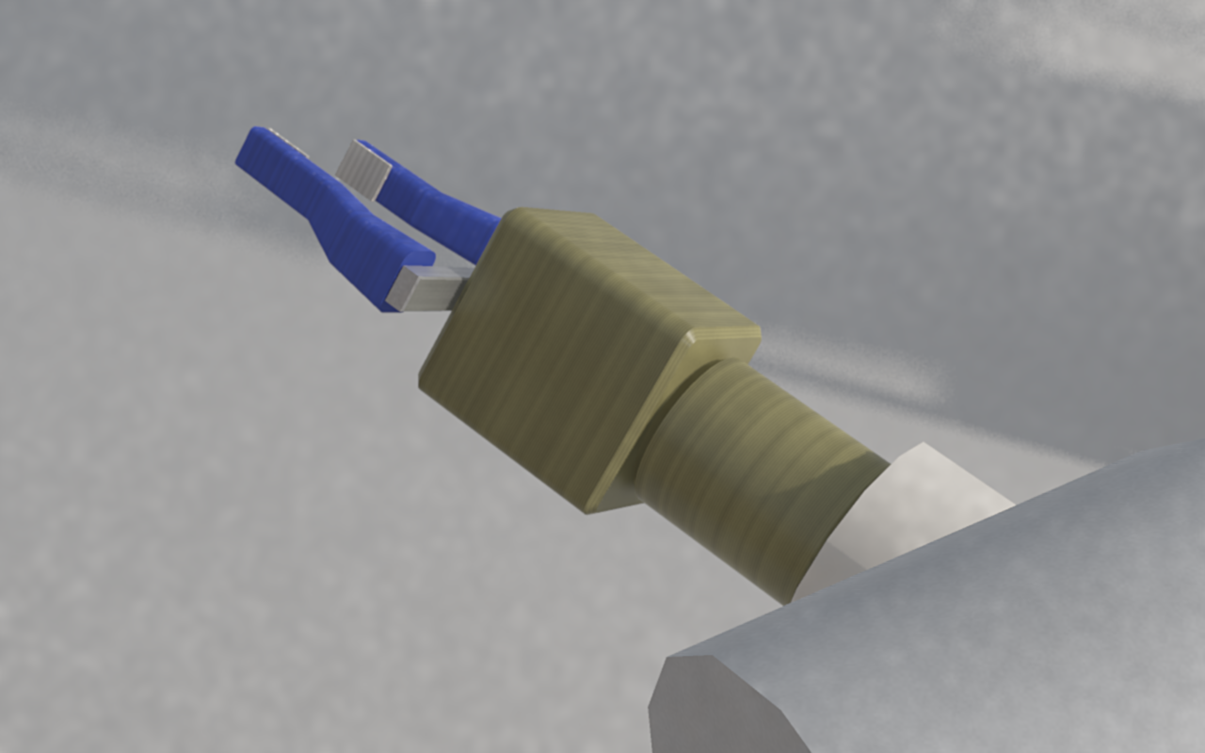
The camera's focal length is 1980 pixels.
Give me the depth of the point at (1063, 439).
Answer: about 914 mm
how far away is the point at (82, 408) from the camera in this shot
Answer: about 917 mm
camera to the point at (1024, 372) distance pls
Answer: about 945 mm
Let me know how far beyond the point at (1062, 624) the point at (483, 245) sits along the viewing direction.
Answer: about 294 mm
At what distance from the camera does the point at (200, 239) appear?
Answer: about 1001 mm
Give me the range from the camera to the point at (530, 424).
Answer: about 490 mm
